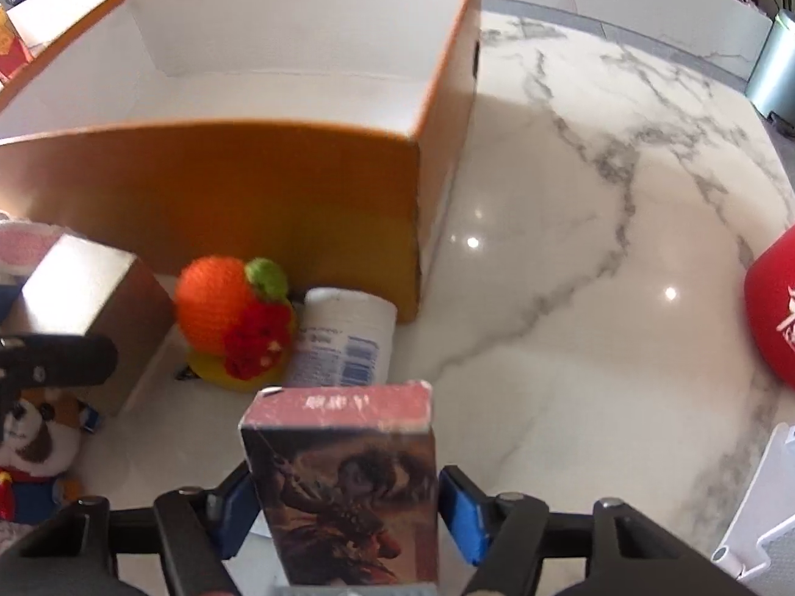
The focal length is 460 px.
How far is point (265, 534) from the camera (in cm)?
18.8
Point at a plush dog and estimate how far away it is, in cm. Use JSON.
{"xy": [19, 472], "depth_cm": 16.3}
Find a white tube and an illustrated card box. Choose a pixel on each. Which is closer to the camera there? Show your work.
White tube: pixel (345, 344), depth ≈ 19.5 cm
Illustrated card box: pixel (348, 490), depth ≈ 11.2 cm
Compare the depths: 11.2 < 19.5
Closer: illustrated card box
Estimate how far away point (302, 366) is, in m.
0.194
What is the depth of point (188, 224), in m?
0.189
